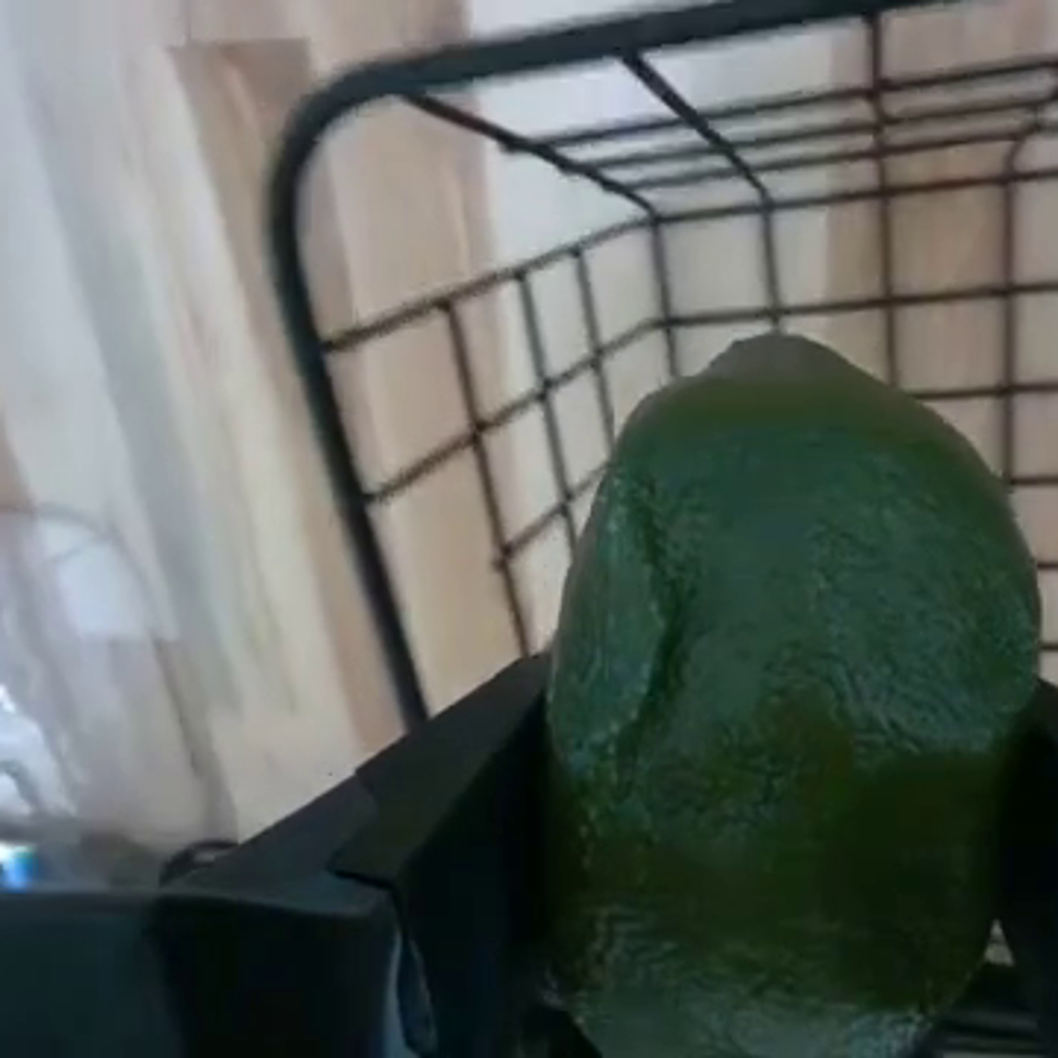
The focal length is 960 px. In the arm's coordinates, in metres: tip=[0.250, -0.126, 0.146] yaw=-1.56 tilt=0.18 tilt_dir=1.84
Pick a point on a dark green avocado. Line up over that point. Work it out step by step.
Dark green avocado: at (786, 677)
Going straight down, the gripper lands at: (758, 703)
Gap right in the image ≈ 0.004 m
Gap up in the image ≈ 0.018 m
Image right, in the arm's axes = (cos(yaw), sin(yaw)) = (cos(-1.56), sin(-1.56)) = (0.011, -1.000)
Image up, in the arm's axes = (-sin(yaw), cos(yaw)) = (1.000, 0.011)
Move = gap right × image right + gap up × image up = 0.004 × (0.011, -1.000) + 0.018 × (1.000, 0.011) = (0.018, -0.004) m
Goal = tip + move = (0.250, -0.126) + (0.018, -0.004) = (0.268, -0.130) m
Length of the move = √(0.018² + (-0.004)²) = 0.018 m
Lined up before moving (within 0.02 m)? 0.018 < 0.02, so yes
